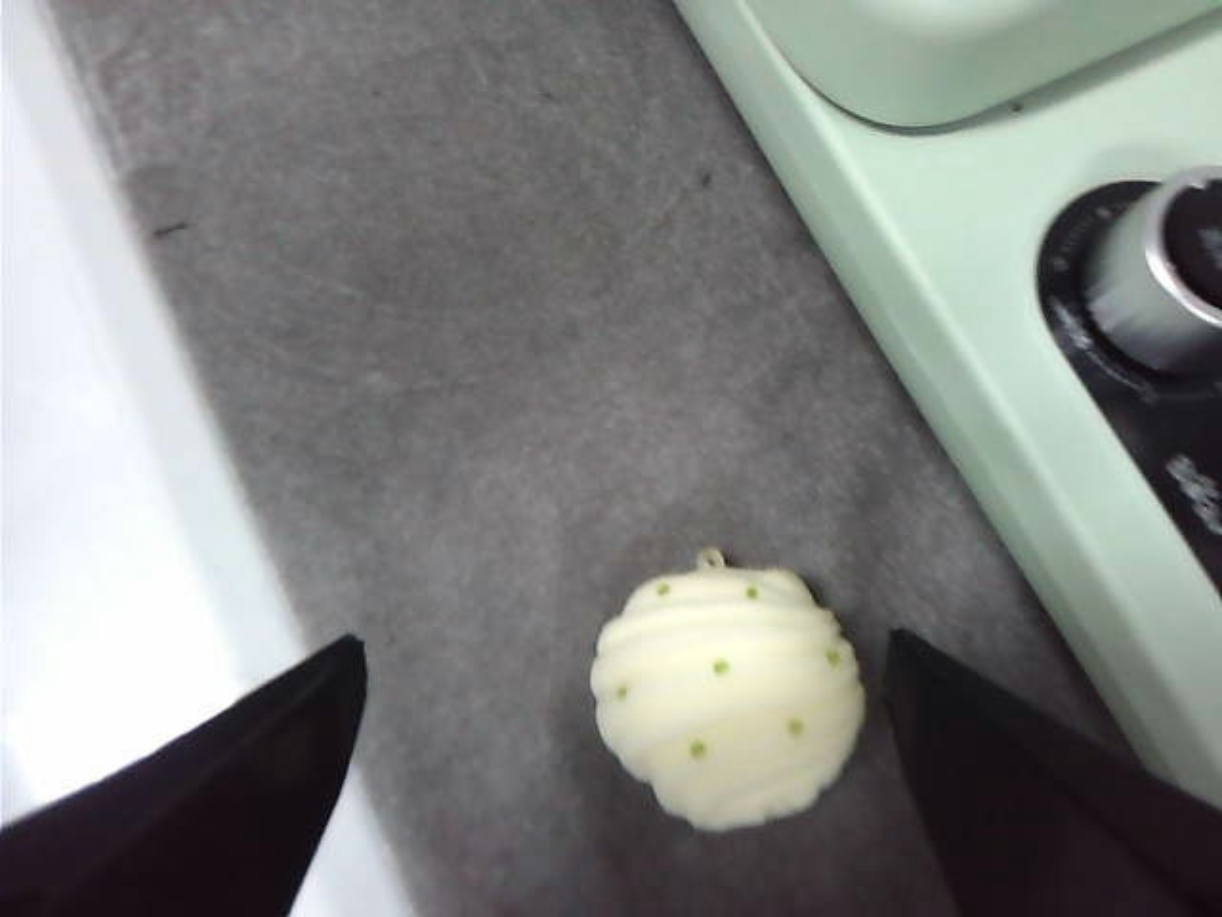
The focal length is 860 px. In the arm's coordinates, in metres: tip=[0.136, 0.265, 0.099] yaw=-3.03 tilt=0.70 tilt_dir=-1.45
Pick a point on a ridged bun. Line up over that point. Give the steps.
Ridged bun: at (730, 692)
Where the gripper would land: (630, 687)
Offset right in the image ≈ 0.020 m
Offset up in the image ≈ 0.000 m
Image right, in the arm's axes = (cos(yaw), sin(yaw)) = (cos(-3.03), sin(-3.03)) = (-0.994, -0.111)
Image up, in the arm's axes = (-sin(yaw), cos(yaw)) = (0.111, -0.994)
Move = offset right × image right + offset up × image up = 0.020 × (-0.994, -0.111) + 0.000 × (0.111, -0.994) = (-0.020, -0.002) m
New position = tip + move = (0.136, 0.265) + (-0.020, -0.002) = (0.116, 0.263) m
Distance to move = √((-0.020)² + (-0.002)²) = 0.02010 m
Lined up already (within 0.02 m)? 0.02010 ≥ 0.02, so no
